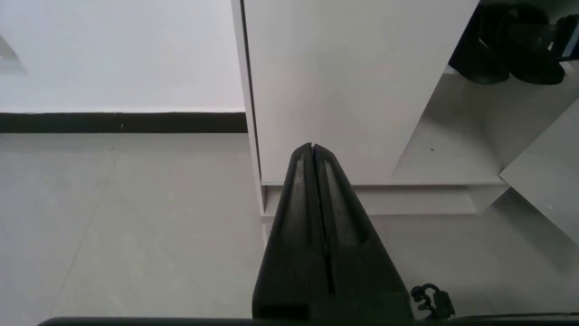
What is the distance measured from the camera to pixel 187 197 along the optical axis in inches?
21.72

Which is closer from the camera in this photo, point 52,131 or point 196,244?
point 196,244

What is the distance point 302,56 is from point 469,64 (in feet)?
0.690

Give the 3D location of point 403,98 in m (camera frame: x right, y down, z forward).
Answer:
(0.130, -0.076, 0.323)

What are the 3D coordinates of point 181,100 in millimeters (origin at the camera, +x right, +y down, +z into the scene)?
(-207, -130, 581)

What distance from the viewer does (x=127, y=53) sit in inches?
19.94

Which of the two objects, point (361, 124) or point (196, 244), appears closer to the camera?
point (361, 124)

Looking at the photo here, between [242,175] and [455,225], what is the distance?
411mm

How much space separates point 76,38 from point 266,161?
1.281 feet

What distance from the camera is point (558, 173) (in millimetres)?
375

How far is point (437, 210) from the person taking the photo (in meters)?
0.540

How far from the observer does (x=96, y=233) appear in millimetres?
511

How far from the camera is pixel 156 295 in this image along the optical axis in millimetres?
455

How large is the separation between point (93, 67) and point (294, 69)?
0.430m

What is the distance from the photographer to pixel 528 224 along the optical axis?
53.5cm

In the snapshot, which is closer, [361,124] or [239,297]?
[361,124]

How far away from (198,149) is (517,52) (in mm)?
539

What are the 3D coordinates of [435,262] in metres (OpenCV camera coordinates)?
(0.254, 0.162, 0.494)

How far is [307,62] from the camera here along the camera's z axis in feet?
0.944

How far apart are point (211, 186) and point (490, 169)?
47.8cm

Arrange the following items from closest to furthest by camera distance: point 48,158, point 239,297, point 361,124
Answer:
point 361,124, point 239,297, point 48,158

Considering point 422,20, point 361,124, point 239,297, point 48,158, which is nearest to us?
point 422,20

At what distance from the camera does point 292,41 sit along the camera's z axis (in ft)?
0.883
